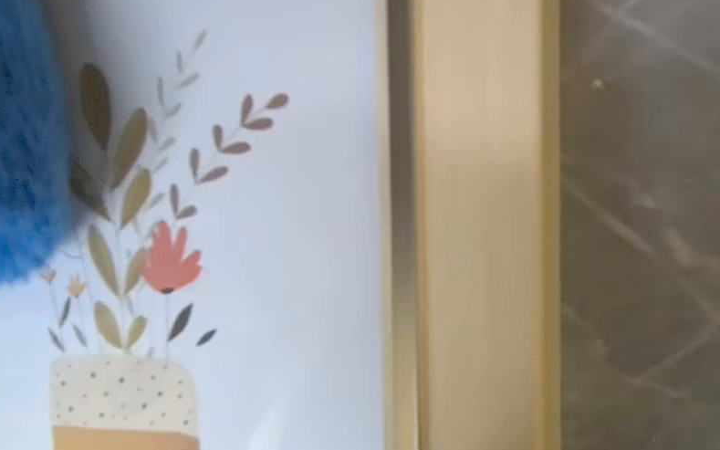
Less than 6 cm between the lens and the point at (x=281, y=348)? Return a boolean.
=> false
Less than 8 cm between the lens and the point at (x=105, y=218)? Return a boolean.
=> false
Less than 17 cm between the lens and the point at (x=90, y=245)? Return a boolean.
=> true
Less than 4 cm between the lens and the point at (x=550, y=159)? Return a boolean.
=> false
